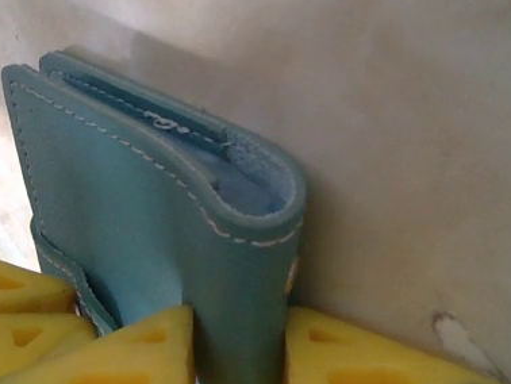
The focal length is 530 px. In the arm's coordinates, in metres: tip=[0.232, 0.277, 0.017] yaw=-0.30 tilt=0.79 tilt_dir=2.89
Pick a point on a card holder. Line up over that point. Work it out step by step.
Card holder: pixel (172, 210)
Where the gripper would land: (270, 310)
Error right in the picture ≈ -0.006 m
Error up in the picture ≈ 0.027 m
Picture right, in the arm's axes = (cos(yaw), sin(yaw)) = (cos(-0.30), sin(-0.30)) = (0.955, -0.296)
Picture up, in the arm's axes = (-sin(yaw), cos(yaw)) = (0.296, 0.955)
Move = error right * picture right + error up * picture up = -0.006 * (0.955, -0.296) + 0.027 * (0.296, 0.955) = (0.002, 0.028) m
Target = tip + move = (0.232, 0.277) + (0.002, 0.028) = (0.234, 0.305) m
Distance to move = sqrt(0.002^2 + 0.028^2) = 0.028 m
Already lined up (within 0.02 m)? 0.028 >= 0.02, so no
